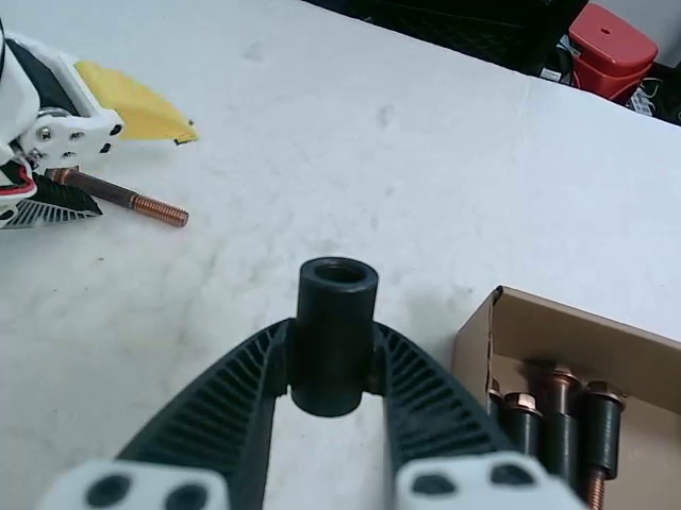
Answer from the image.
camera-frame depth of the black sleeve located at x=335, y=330 The camera is 12.2 cm from the black sleeve located at x=335, y=330.
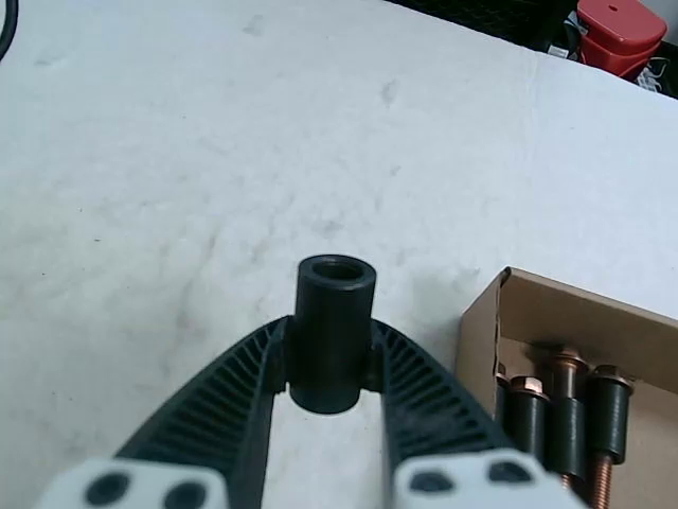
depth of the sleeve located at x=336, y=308 The camera is 11.2 cm from the sleeve located at x=336, y=308.
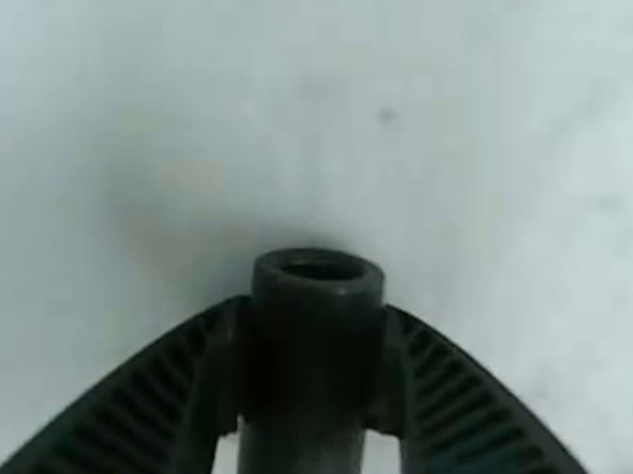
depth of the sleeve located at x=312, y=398 The camera is 11.7 cm from the sleeve located at x=312, y=398.
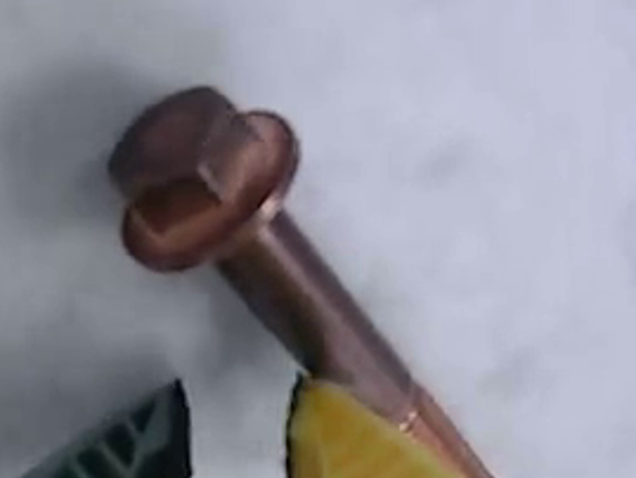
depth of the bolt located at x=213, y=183 The camera is 10.9 cm from the bolt located at x=213, y=183.
